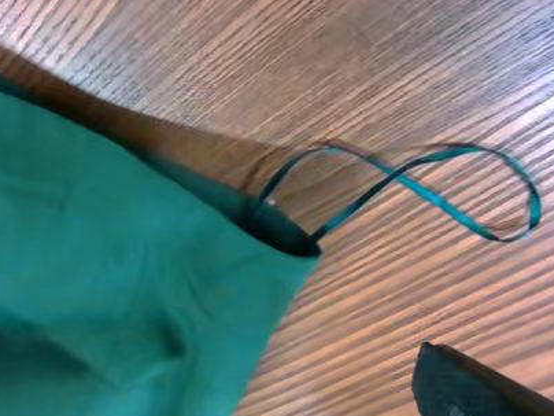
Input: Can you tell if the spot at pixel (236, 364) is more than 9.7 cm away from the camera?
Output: Yes.
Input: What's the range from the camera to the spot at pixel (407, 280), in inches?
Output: 7.9 in.
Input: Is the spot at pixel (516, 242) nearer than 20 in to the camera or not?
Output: Yes.
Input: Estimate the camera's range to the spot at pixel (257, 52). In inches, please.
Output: 6.1 in.
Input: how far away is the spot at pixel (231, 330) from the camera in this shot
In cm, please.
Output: 21.3 cm.
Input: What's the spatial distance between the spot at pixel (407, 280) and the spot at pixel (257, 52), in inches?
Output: 4.5 in.
